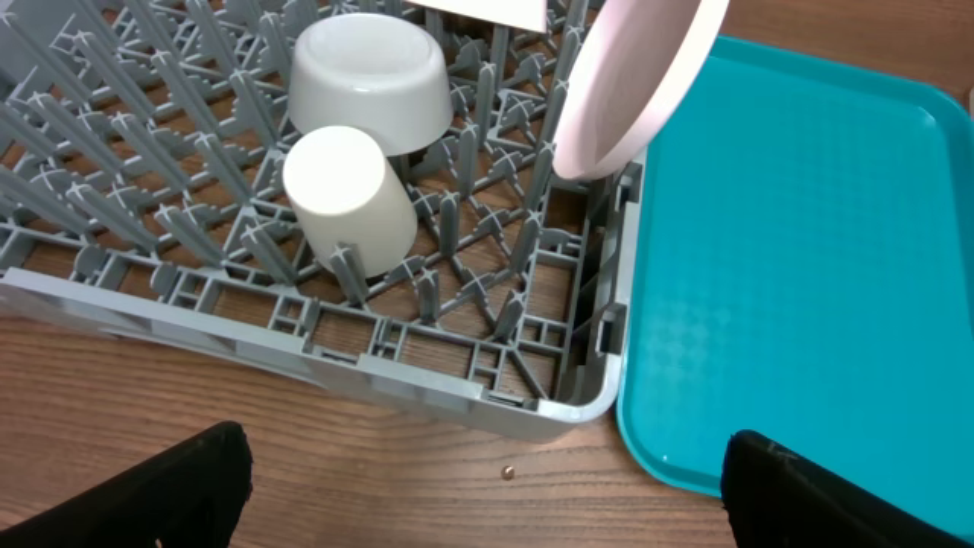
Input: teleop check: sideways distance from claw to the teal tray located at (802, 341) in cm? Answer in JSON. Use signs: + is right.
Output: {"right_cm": 24.6}
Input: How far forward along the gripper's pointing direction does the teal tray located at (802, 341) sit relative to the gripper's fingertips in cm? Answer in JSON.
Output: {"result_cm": 25.3}
